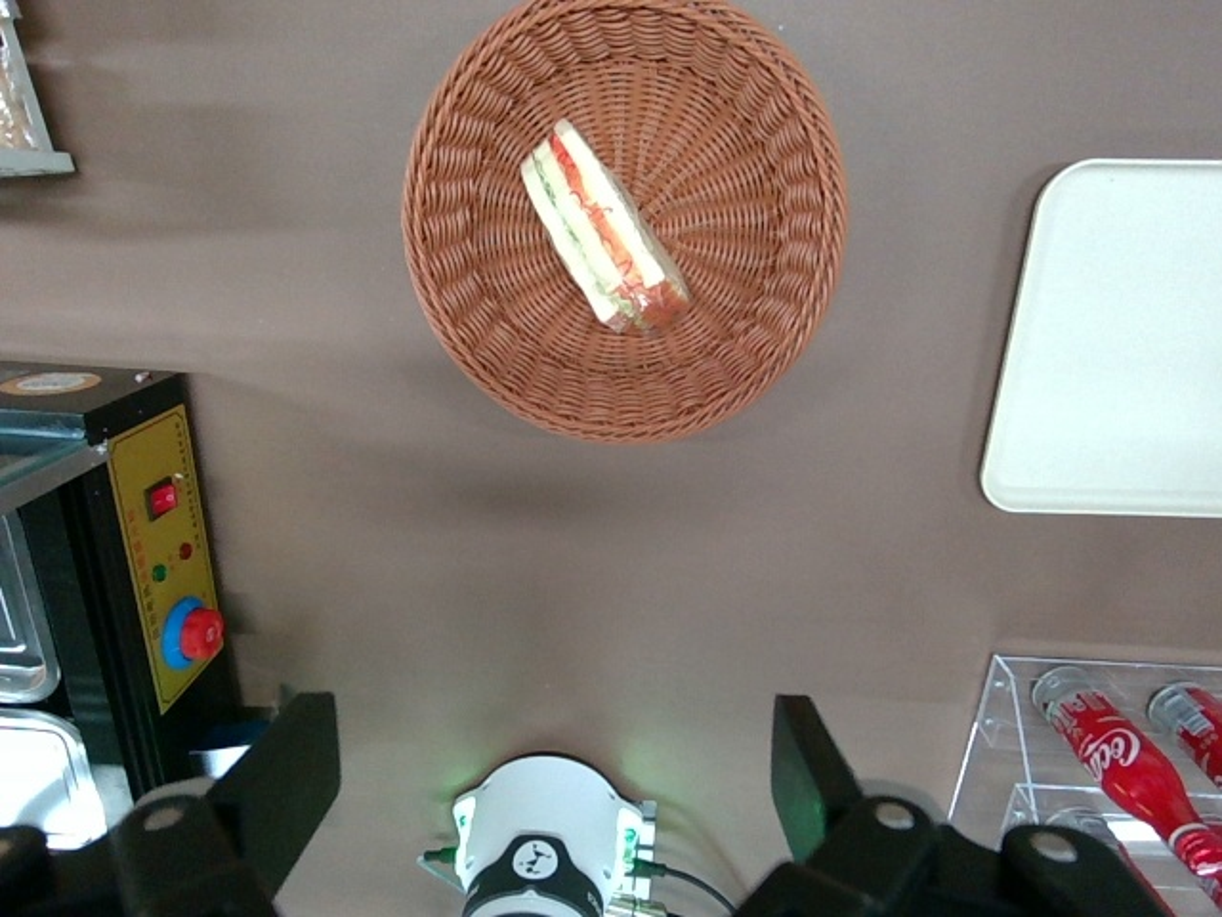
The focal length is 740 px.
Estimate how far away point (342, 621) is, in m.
0.68
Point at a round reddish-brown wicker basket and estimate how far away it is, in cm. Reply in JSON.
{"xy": [684, 96], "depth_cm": 49.5}
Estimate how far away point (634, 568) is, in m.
0.65
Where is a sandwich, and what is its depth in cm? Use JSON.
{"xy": [634, 287], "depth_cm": 43.2}
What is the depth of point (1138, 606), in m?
0.64
